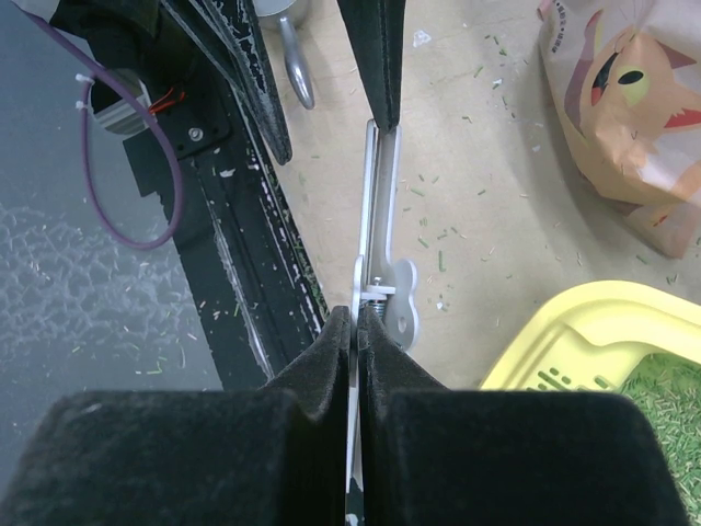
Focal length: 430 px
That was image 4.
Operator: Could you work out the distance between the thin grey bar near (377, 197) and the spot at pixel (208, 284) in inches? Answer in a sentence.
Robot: distance from the thin grey bar near (377, 197) to the spot at pixel (208, 284) is roughly 12.2 in
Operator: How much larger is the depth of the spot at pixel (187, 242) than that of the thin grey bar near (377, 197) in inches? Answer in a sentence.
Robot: Along the optical axis, the spot at pixel (187, 242) is offset behind the thin grey bar near (377, 197) by 10.7 in.
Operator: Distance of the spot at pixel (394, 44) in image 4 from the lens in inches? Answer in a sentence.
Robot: Seen from the camera, the spot at pixel (394, 44) in image 4 lies at a depth of 5.5 in.
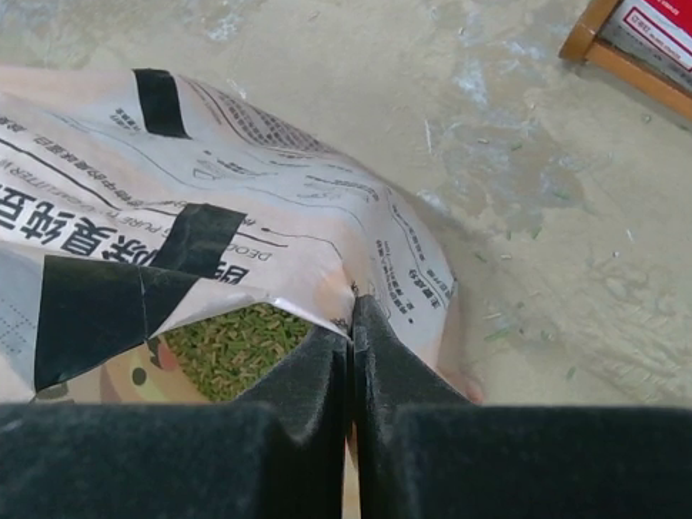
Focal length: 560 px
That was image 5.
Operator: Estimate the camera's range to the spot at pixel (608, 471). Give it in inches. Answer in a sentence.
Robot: From the look of it, the spot at pixel (608, 471) is 1.3 in from the camera.
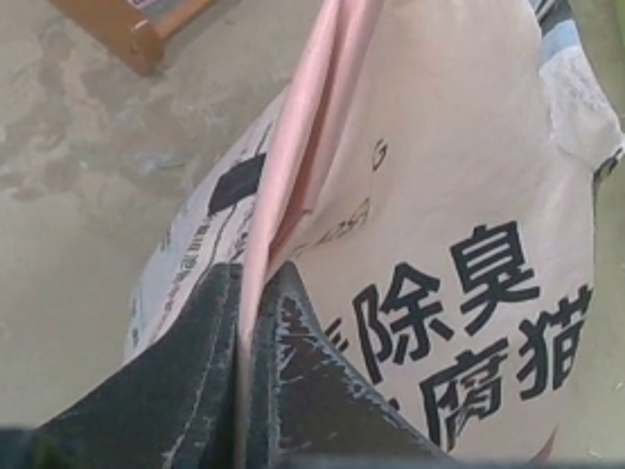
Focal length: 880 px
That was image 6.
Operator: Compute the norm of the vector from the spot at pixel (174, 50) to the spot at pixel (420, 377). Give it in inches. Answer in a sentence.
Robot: Measured in 3D, the distance from the spot at pixel (174, 50) to the spot at pixel (420, 377) is 12.1 in.
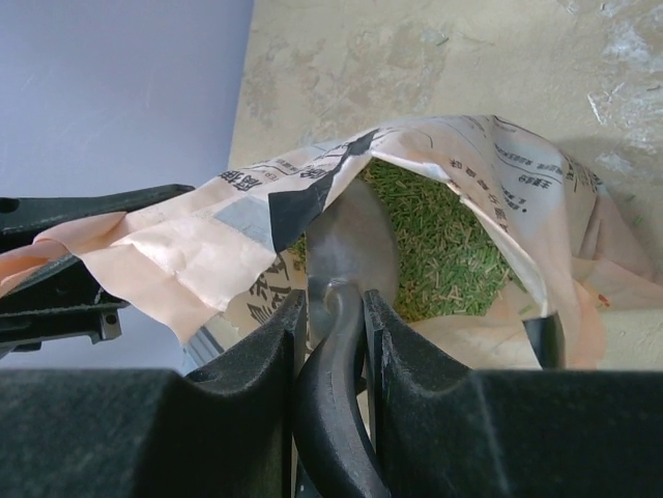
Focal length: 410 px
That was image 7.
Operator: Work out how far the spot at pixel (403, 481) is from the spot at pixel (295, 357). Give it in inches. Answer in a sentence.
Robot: The direct distance between the spot at pixel (403, 481) and the spot at pixel (295, 357) works out to 1.7 in.
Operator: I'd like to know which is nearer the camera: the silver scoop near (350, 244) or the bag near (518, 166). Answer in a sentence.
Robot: Of the silver scoop near (350, 244) and the bag near (518, 166), nearest the camera position is the silver scoop.
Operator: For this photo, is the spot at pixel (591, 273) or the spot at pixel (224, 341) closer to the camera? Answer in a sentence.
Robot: When the spot at pixel (591, 273) and the spot at pixel (224, 341) are compared by distance to the camera, the closer is the spot at pixel (591, 273).
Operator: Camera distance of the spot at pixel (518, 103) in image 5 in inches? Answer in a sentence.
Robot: The spot at pixel (518, 103) in image 5 has a depth from the camera of 12.3 in.
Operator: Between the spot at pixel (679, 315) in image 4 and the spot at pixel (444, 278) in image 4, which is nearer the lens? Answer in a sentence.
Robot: For the spot at pixel (444, 278) in image 4 versus the spot at pixel (679, 315) in image 4, closer to the camera is the spot at pixel (679, 315) in image 4.
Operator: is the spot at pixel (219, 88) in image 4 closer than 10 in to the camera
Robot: no
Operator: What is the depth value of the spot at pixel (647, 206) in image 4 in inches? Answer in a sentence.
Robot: The range from the camera to the spot at pixel (647, 206) in image 4 is 12.9 in.
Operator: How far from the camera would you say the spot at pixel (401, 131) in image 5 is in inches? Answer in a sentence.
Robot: The distance between the lens and the spot at pixel (401, 131) in image 5 is 12.9 in.
